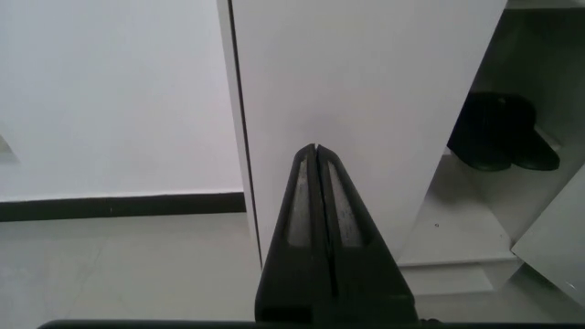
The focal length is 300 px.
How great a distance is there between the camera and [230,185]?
732 millimetres

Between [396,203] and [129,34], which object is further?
[129,34]

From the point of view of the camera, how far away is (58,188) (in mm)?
713

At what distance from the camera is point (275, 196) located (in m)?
0.376

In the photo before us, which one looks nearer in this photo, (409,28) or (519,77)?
(409,28)

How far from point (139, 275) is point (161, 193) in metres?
0.192

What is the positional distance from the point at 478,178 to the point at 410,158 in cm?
39.3

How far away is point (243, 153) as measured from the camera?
324 mm

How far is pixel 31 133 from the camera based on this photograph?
61.6 cm

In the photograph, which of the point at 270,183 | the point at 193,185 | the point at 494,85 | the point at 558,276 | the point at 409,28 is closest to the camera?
the point at 409,28

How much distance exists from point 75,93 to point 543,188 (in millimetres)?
842

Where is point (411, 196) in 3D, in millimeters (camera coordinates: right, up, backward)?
(165, -40, -408)

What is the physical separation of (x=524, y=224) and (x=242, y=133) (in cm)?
53.2

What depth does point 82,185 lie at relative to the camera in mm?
710

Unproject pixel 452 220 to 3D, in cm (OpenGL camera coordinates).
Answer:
(32.6, -10.6, -60.0)

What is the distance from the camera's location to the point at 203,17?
0.489 m

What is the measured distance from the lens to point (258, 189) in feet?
1.206

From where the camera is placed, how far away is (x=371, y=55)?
0.898 feet

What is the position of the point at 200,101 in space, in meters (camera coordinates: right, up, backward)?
(-0.177, 0.129, -0.585)

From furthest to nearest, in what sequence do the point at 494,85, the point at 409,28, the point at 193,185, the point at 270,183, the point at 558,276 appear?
the point at 193,185, the point at 494,85, the point at 558,276, the point at 270,183, the point at 409,28

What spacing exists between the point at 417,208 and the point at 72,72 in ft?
2.064

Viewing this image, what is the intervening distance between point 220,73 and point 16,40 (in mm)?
336

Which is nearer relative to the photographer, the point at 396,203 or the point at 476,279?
the point at 396,203
